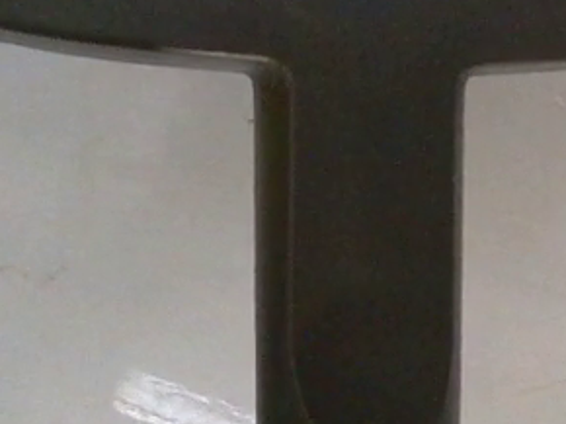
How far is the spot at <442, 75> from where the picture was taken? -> roughly 70 mm
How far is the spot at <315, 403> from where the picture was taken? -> roughly 70 mm
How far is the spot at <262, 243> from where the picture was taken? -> roughly 74 mm
